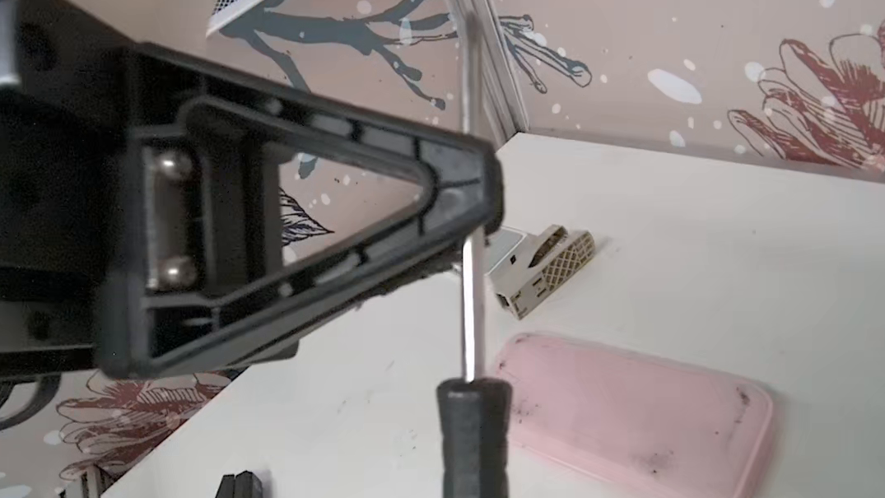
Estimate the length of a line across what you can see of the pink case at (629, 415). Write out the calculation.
Actual size ~ 9.4 cm
Endpoints: (604, 480), (653, 357)
Size in the image = sqrt((653 - 604)**2 + (480 - 357)**2) = 132 px
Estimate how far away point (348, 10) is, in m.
0.69
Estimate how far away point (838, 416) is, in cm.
34.8
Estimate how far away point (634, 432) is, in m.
0.37
